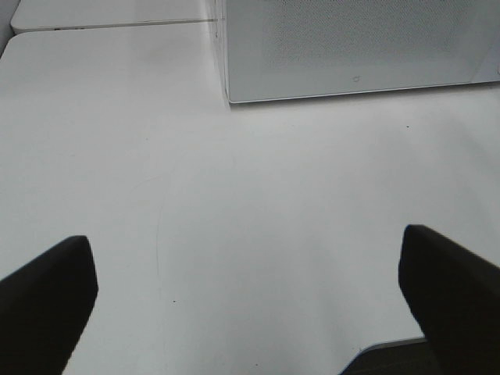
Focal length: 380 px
the microwave @ 283,48 separation from fingertips (mm): 395
